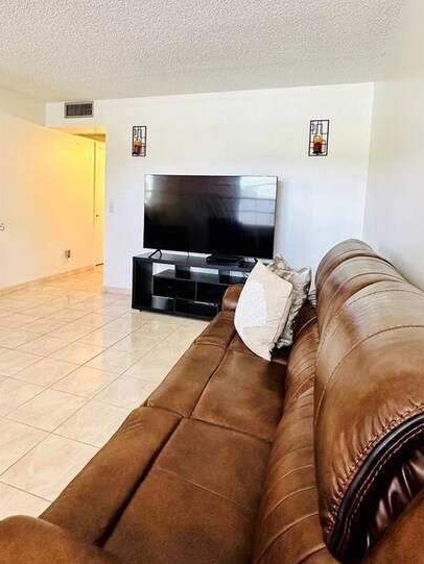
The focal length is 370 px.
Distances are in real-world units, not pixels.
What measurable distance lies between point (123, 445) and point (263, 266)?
1.29 m

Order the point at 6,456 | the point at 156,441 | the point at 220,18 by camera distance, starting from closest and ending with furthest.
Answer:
the point at 156,441
the point at 6,456
the point at 220,18

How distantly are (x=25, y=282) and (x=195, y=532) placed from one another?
4.56 metres

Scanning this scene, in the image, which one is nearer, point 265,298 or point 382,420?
point 382,420

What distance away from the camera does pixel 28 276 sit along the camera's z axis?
4852 millimetres

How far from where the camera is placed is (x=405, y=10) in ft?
6.53

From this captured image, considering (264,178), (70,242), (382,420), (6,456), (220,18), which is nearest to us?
(382,420)

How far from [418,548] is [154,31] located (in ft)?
9.85

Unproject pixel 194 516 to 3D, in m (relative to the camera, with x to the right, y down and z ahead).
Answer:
(-0.05, 0.57, 1.03)

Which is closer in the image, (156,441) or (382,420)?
(382,420)

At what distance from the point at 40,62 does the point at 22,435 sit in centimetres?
307

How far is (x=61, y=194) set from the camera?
5.21m

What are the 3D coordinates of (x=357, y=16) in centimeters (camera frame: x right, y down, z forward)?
(96, -176, 222)

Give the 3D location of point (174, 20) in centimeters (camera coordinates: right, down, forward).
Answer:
(-26, -181, 229)

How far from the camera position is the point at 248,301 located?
2.04 m

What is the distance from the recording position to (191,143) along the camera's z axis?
13.5 feet

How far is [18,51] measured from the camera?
2870 millimetres

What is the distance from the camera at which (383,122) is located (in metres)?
2.77

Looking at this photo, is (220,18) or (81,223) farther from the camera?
(81,223)

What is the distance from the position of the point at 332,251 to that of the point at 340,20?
5.21 ft

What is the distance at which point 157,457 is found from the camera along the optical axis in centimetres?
122

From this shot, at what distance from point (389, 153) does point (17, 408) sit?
2.85 metres

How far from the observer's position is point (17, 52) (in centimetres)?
289
